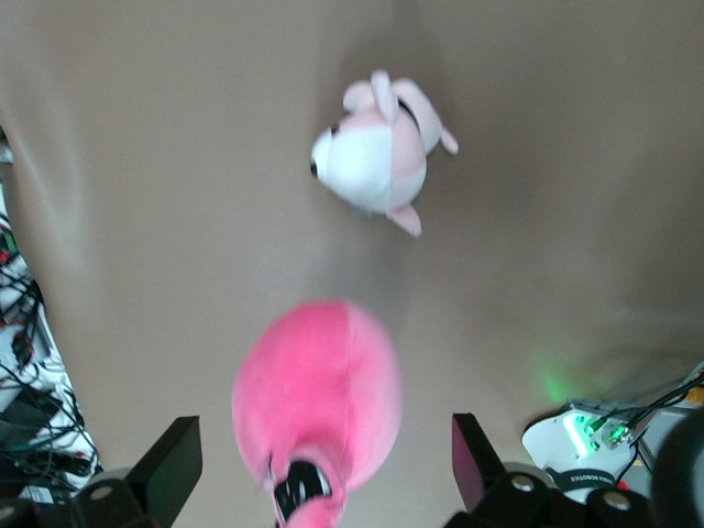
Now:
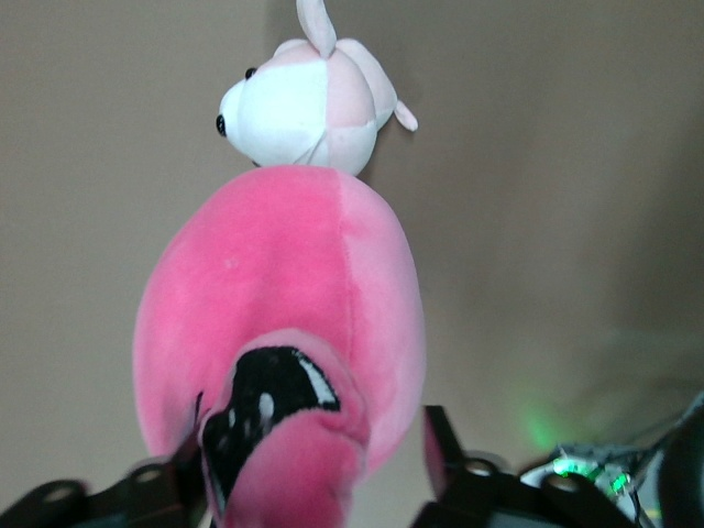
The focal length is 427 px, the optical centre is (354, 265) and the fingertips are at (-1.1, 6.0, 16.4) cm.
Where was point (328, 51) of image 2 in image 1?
[393, 119]
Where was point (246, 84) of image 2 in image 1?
[333, 142]
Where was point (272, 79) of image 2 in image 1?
[352, 141]
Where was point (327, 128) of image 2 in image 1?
[391, 178]
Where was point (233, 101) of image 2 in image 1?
[323, 154]
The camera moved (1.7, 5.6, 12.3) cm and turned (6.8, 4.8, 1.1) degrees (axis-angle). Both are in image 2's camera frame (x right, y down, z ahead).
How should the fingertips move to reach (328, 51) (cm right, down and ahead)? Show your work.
Match in image 1: (393, 119)
Lens distortion: small
Corrected for the turn = (393, 119) rotated by (-6.8, -4.8, -1.1) degrees = (354, 174)
Shift in y = 174 - 51 = 123 px
Pixels from centre = 174 - 265 = -91 px
Depth = (focal length * move down - pixels from centre * move ahead) / shift = (427 * 5.6 - (-91) * 12.3) / 123 = (2391.2 - (-1119.3)) / 123 = 3510.5 / 123 = 28.5 cm
Right of the camera = (x - centre x) * depth / focal length = (328 - 354) * 28.5 / 427 = -1.7 cm
Down from the camera = (y - centre y) * depth / focal length = (51 - 265) * 28.5 / 427 = -14.3 cm
From the fingertips = (right, down, depth) - fingertips = (-1.7, -14.3, 28.5) - (-1.1, 6.0, 16.4) = (-0.6, -20.3, 12.1) cm
If I closed now, would that point be between the fingertips? no
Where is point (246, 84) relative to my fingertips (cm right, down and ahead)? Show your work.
Match in image 1: (333, 142)
Lens distortion: small
Corrected for the turn = (333, 142) rotated by (-6.8, -4.8, -1.1) degrees = (296, 195)
Shift in y = 195 - 84 = 111 px
Pixels from centre = 195 - 265 = -70 px
Depth = (focal length * move down - pixels from centre * move ahead) / shift = (427 * 5.6 - (-70) * 12.3) / 111 = (2391.2 - (-861)) / 111 = 3252.2 / 111 = 29.3 cm
Right of the camera ≈ -7.5 cm
Down from the camera ≈ -12.6 cm
From the fingertips = (right, down, depth) - fingertips = (-7.5, -12.6, 29.3) - (-1.1, 6.0, 16.4) = (-6.4, -18.6, 12.9) cm
If I closed now, would that point be between the fingertips? no
